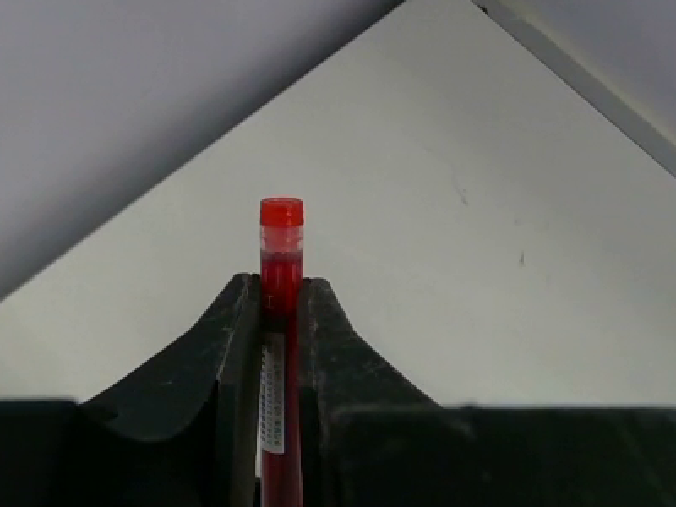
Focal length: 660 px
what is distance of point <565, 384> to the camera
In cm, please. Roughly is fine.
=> 39 cm
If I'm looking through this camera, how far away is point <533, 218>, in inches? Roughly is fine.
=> 17 in
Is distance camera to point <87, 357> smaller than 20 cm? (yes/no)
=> No
